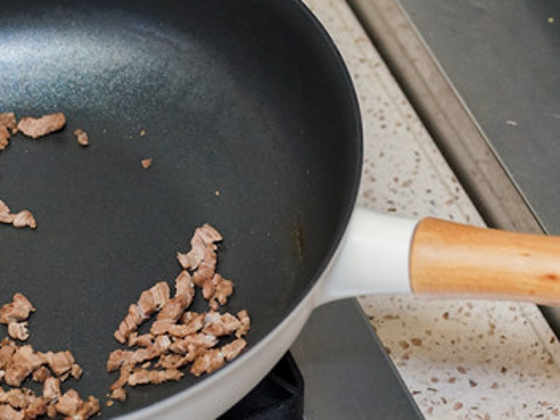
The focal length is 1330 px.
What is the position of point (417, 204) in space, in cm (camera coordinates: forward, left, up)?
(84, -9, 0)

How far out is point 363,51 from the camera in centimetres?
93

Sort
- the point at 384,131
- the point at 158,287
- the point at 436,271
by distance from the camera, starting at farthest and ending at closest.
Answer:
the point at 384,131 → the point at 158,287 → the point at 436,271

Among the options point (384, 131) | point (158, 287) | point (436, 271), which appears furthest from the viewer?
point (384, 131)

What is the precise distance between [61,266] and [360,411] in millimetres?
188

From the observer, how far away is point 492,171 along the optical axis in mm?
824

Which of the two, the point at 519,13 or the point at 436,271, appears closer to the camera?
the point at 436,271

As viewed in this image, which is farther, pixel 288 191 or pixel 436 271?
pixel 288 191

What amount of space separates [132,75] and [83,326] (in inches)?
7.4

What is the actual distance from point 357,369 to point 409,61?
0.26 meters

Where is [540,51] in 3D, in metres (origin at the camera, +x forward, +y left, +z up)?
(0.87, -0.17, 0.10)

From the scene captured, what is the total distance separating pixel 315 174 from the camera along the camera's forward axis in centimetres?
76

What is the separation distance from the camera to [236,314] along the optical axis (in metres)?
0.72

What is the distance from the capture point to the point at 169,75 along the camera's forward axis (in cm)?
84

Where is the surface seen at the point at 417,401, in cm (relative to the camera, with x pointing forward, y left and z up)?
(74, -8, -11)

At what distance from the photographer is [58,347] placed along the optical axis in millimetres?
717

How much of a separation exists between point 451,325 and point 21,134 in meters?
0.29

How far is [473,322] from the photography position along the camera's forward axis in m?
0.78

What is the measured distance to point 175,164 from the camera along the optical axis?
80cm

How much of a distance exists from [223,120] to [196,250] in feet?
0.34

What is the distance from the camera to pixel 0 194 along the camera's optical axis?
2.60 feet

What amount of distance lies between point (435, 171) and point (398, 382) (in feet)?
0.58
